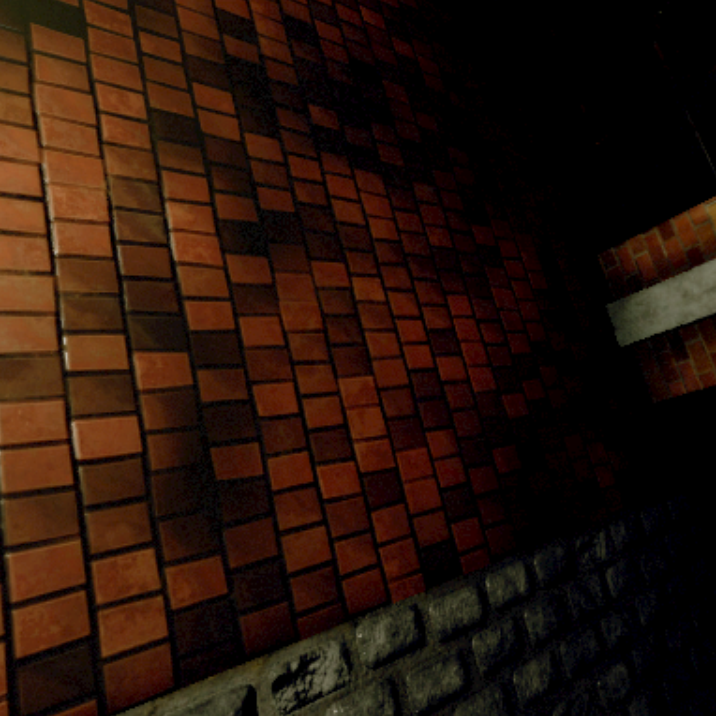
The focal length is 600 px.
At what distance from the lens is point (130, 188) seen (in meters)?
2.05

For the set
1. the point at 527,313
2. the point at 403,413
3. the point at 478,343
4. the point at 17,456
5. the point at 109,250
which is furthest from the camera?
the point at 527,313

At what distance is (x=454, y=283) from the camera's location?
3032mm

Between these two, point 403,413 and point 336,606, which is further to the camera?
point 403,413

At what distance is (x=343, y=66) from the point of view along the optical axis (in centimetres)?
307

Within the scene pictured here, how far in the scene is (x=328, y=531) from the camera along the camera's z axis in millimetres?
2103

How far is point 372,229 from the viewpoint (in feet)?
9.09

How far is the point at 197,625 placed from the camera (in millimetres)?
1728

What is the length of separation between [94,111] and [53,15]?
0.40m

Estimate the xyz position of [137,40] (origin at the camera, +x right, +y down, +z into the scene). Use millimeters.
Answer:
(-867, -1249, 2292)

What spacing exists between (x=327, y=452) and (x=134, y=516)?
0.73 m

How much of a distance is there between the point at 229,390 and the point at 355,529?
67 centimetres

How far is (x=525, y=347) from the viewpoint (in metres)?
3.23

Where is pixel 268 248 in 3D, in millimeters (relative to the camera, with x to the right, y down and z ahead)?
(-355, -436, 2348)

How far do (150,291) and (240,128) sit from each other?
3.01 feet

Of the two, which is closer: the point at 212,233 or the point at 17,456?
the point at 17,456

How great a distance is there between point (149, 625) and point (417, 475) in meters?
1.16

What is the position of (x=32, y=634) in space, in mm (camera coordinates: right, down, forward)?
(-799, 675, 1471)

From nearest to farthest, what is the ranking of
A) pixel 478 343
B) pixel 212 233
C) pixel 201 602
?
1. pixel 201 602
2. pixel 212 233
3. pixel 478 343

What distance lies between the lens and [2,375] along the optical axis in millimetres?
1615

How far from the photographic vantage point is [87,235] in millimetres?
1889

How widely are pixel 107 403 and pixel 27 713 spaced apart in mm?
782

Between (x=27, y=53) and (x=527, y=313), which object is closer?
(x=27, y=53)
